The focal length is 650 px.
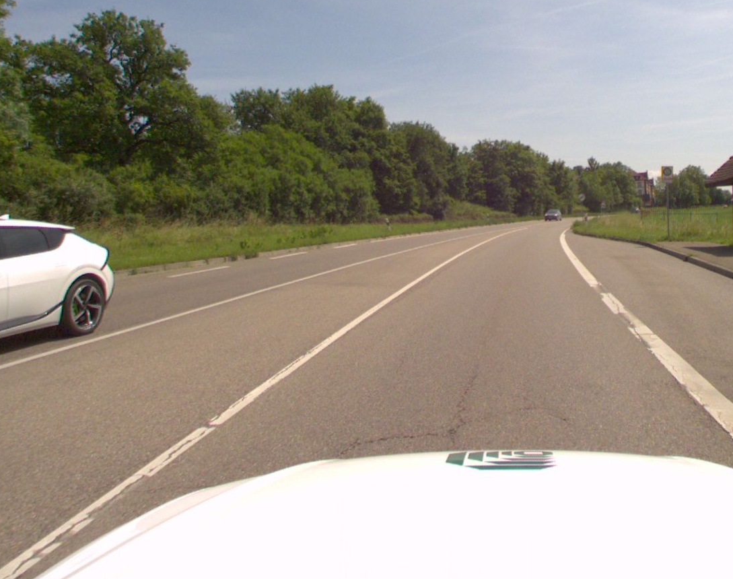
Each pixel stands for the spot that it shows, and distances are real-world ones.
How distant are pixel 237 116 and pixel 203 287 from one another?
134 feet

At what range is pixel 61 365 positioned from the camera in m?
7.66

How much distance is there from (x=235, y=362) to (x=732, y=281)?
9.88 m

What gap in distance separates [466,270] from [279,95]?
41.2 m

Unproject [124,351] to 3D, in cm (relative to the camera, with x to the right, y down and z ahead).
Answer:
(-265, 64, 828)

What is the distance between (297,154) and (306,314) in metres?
37.3

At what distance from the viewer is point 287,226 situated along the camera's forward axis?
113 feet

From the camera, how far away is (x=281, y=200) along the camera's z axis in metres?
41.1

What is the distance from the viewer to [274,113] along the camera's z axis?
52214mm

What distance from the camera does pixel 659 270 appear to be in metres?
14.8

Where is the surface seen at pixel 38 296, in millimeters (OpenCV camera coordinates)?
(-3761, 20, 8691)

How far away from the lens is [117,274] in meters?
10.3

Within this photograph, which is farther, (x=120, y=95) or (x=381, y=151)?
(x=381, y=151)

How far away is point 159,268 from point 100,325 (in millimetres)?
10117

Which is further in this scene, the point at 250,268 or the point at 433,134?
the point at 433,134

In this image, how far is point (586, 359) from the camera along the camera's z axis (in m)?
6.20

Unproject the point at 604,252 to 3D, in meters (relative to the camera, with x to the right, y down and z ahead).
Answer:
(8.47, -1.25, 22.10)

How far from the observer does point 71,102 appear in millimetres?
37224

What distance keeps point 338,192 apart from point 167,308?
119ft

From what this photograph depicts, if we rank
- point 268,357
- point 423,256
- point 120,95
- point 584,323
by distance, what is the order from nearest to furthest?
point 268,357
point 584,323
point 423,256
point 120,95

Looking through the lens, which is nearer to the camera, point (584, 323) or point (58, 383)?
point (58, 383)

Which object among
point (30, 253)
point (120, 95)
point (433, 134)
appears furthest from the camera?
point (433, 134)

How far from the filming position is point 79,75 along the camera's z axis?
35119 millimetres
